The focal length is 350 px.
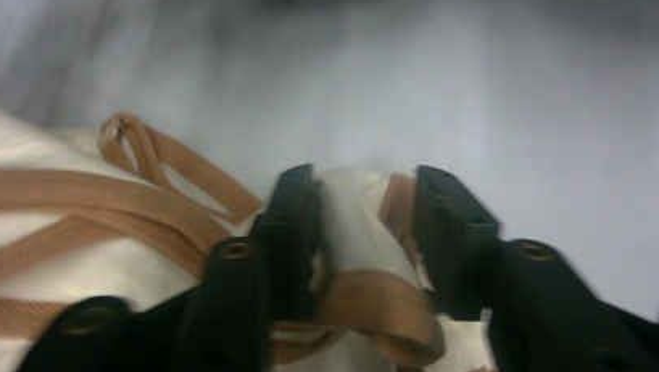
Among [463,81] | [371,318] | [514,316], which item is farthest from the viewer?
[463,81]

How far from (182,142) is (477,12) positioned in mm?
144

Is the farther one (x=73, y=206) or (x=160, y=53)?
(x=160, y=53)

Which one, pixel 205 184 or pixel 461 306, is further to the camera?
pixel 205 184

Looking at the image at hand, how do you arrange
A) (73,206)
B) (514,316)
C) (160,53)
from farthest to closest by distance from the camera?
(160,53) > (73,206) > (514,316)

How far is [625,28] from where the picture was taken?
146 millimetres

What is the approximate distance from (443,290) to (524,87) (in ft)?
0.345

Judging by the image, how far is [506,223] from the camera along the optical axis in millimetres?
132

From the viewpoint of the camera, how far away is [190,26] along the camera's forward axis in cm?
17.1

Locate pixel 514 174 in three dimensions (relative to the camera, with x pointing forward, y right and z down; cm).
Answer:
(13.6, 7.3, -0.4)

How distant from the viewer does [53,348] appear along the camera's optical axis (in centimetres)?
5.2

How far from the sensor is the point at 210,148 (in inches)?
6.03

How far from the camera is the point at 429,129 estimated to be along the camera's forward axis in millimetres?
144

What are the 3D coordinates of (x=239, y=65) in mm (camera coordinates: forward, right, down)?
(162, -42, -56)

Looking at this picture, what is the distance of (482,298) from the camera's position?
0.256 ft

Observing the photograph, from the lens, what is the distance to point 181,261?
0.120 metres

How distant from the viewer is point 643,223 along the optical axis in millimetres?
127

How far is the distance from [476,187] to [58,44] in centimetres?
21.3

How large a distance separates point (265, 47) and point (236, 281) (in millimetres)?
130

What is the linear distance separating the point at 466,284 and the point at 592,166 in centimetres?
9.6

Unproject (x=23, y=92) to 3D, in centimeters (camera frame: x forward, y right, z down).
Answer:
(17.3, -15.2, -4.6)

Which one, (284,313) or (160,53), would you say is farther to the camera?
(160,53)

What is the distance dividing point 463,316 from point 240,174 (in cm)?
10.3
